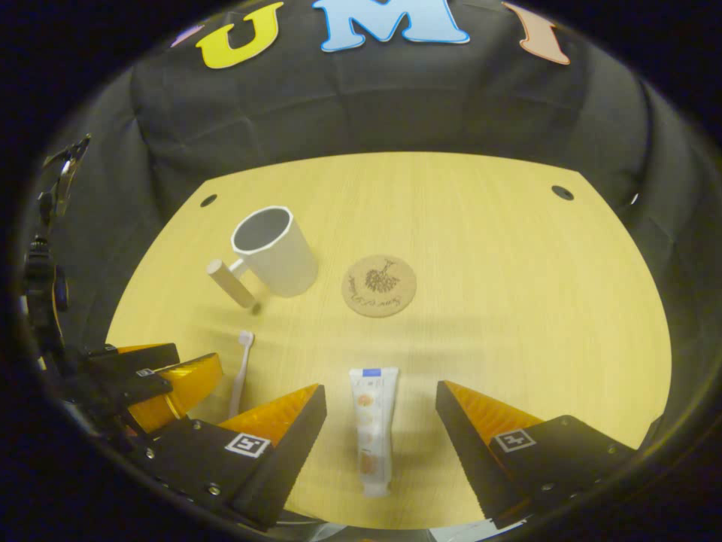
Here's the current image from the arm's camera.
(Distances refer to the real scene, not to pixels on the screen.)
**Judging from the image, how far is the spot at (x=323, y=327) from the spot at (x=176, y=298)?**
33.0 centimetres

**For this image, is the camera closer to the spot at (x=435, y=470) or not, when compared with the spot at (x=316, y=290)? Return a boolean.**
true

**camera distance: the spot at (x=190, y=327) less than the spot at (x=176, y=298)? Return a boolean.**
true

